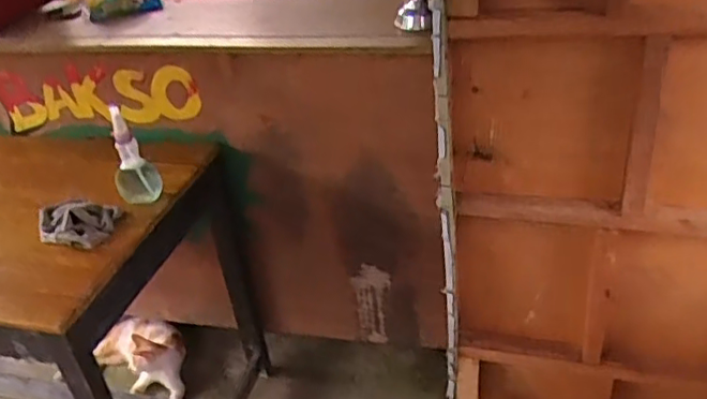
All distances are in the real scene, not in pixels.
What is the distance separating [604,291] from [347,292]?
66.9cm

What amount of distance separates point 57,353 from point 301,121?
25.76 inches

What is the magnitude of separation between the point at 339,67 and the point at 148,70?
439 millimetres

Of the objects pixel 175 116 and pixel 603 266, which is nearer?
pixel 603 266

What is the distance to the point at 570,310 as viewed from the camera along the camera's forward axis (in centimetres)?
134.3

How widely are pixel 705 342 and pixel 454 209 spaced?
1.951ft

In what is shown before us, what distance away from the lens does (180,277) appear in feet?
6.00

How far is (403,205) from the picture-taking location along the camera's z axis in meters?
1.50

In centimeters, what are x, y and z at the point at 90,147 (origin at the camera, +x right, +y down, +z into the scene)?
(-60.1, -11.9, 152.3)

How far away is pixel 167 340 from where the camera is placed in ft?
6.22

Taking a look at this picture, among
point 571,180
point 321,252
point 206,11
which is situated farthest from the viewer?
point 321,252

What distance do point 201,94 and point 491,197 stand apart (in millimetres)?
638

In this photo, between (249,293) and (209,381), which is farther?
(209,381)

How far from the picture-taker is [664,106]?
1061mm

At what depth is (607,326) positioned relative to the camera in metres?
1.35

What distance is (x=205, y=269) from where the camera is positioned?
179.0 centimetres

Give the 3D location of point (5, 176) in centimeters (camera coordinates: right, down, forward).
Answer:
(-81.7, -5.4, 156.6)

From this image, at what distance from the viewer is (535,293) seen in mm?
1331

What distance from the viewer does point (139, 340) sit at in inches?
75.42

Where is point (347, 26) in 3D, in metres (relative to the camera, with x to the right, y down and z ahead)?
(-0.012, -0.352, 1.357)

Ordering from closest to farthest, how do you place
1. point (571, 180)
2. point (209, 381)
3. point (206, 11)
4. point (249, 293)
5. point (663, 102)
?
point (663, 102) < point (571, 180) < point (206, 11) < point (249, 293) < point (209, 381)

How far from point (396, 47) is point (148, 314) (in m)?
1.19

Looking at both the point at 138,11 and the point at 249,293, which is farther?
the point at 249,293
